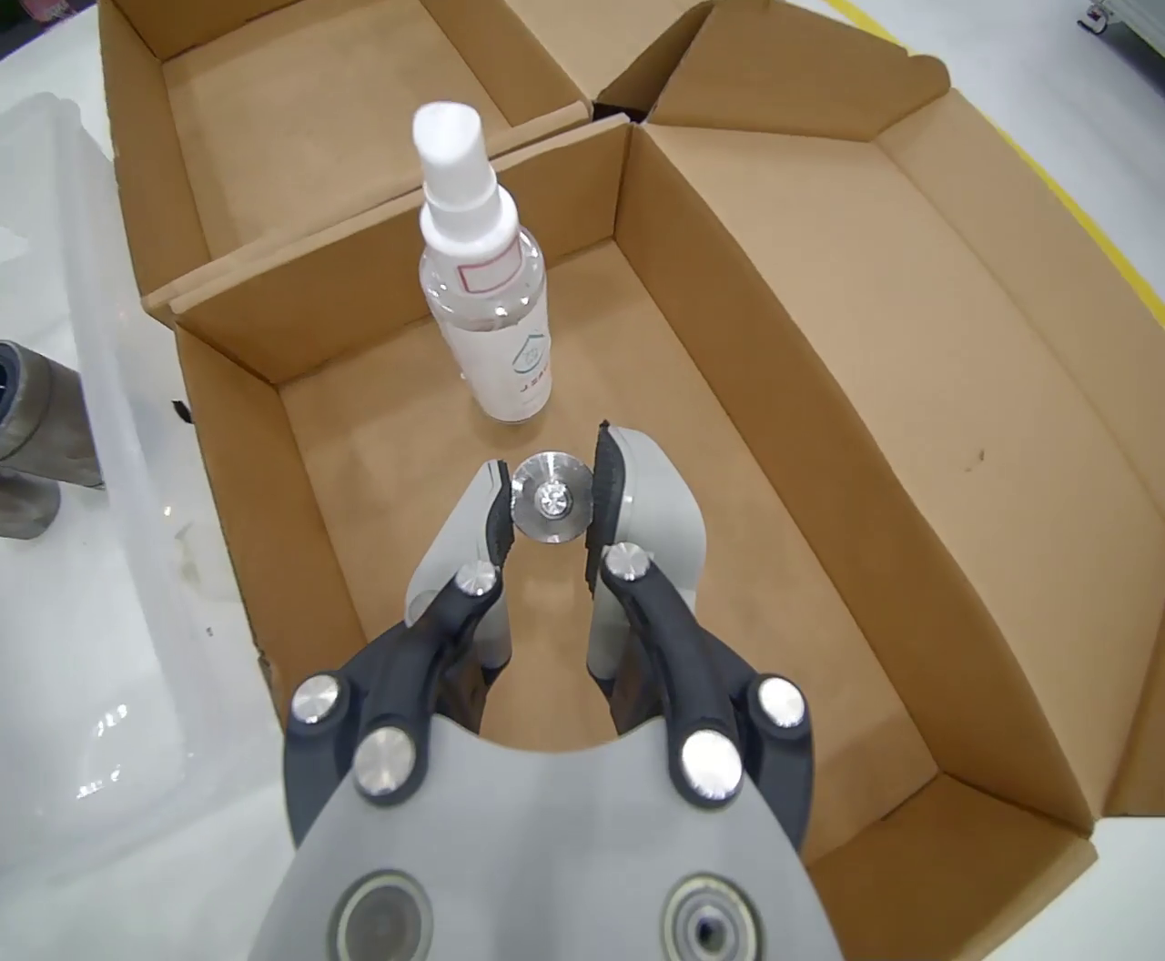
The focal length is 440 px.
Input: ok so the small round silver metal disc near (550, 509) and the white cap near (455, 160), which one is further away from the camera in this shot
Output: the small round silver metal disc
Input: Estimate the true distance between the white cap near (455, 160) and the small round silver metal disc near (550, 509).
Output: about 3.6 in
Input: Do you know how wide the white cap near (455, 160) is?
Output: about 0.6 in
